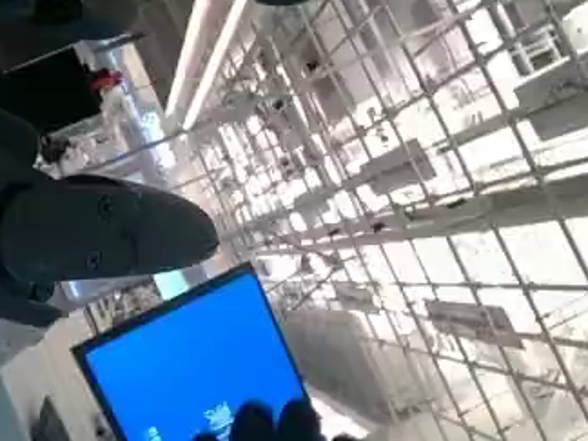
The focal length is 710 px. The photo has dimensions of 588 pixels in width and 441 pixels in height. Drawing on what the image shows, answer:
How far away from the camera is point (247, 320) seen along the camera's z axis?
1.201 m

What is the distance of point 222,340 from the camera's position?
119.2 cm

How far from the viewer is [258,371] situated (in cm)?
121.8

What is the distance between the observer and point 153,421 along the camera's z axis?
1175 millimetres

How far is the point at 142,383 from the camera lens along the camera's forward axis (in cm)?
116.2

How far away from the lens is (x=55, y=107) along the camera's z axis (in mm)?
1618

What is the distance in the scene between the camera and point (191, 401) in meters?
1.190

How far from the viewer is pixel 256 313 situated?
3.951 feet
